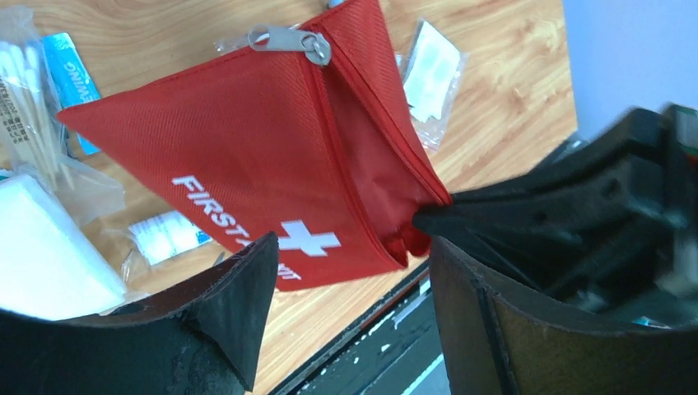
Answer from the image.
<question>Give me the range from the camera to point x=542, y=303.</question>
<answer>Approximately 3.2in.</answer>
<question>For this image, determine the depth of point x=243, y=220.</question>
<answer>Approximately 7.7in.</answer>
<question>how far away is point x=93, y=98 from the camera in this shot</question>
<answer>Approximately 9.4in.</answer>
